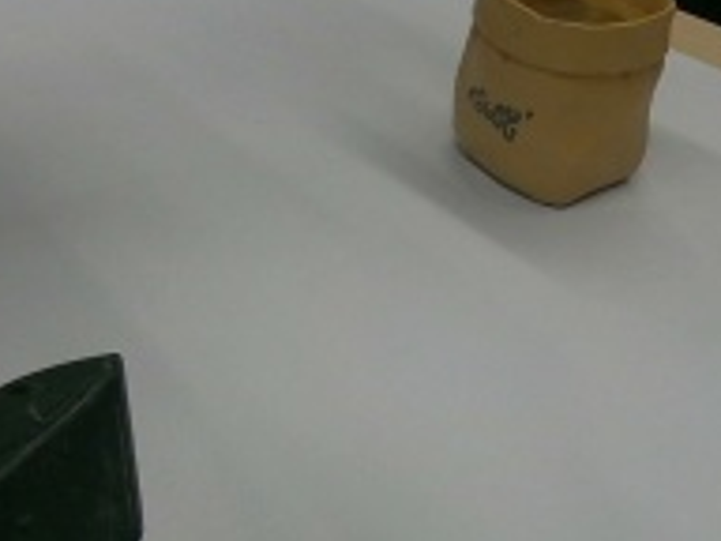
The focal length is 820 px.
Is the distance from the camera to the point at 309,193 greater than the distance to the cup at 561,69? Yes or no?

yes

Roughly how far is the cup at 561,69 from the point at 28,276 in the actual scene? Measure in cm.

20.3 cm

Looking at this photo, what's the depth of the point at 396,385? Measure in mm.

254 mm

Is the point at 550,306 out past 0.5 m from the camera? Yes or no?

no

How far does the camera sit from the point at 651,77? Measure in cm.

30.6 cm

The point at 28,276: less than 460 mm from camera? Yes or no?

yes

